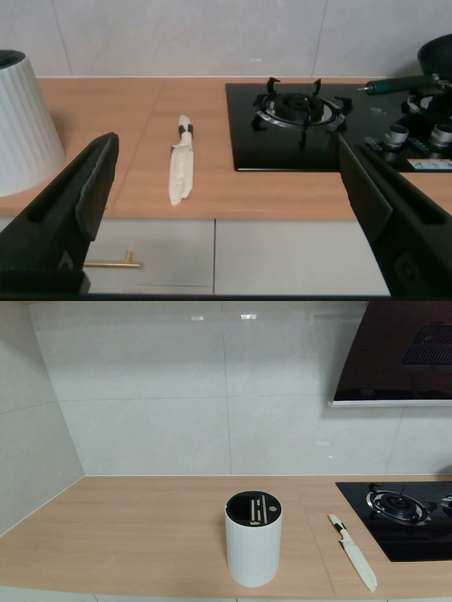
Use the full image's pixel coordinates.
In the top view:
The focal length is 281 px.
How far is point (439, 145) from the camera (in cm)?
54.9
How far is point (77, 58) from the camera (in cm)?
90.4
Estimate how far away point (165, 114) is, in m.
0.603
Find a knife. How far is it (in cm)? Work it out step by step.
Pixel: (181, 160)
Edge pixels: (170, 159), (193, 160)
Size in the image = √((193 − 170)² + (160 − 159)²) = 23 px
Actual size ≈ 3.9 cm
Distance = focal length × actual size / size in the image = 281 × 3.9 / 23 = 47.6 cm
